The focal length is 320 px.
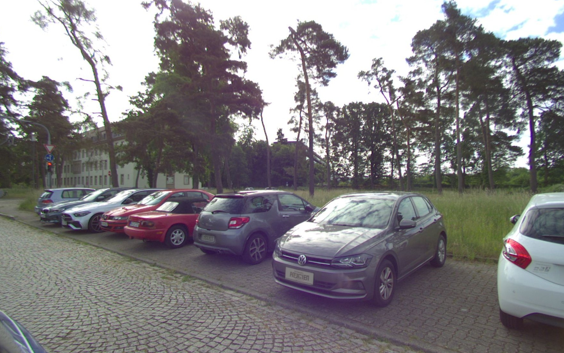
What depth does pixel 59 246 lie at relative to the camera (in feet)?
27.5

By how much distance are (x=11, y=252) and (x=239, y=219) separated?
5734 mm

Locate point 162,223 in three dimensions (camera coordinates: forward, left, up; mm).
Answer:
(7789, 2927, -1113)

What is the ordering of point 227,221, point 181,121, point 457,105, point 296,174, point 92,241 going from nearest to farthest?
point 227,221 → point 92,241 → point 181,121 → point 457,105 → point 296,174

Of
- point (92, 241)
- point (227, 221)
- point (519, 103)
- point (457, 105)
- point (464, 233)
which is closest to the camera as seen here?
point (227, 221)

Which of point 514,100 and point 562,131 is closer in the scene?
point 562,131

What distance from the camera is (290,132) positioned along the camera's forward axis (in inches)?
2565

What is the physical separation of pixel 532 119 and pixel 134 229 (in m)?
45.4

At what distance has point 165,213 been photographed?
26.9 feet

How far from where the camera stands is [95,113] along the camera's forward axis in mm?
32701

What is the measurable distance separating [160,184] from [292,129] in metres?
31.2

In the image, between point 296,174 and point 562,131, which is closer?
point 562,131

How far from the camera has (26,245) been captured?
837 cm

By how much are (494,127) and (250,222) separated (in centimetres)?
4751

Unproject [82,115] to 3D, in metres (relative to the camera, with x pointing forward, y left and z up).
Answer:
(31.96, 20.07, 5.97)

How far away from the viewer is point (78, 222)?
34.2 ft

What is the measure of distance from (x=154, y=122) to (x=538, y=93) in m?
41.3

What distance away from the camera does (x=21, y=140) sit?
4140 centimetres

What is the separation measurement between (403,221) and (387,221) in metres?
2.04

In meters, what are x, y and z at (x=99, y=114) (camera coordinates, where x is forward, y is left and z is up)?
(32.88, 18.89, 6.21)

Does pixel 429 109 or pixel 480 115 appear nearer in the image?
pixel 429 109

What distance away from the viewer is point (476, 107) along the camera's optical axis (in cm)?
3888

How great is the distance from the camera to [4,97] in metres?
42.4
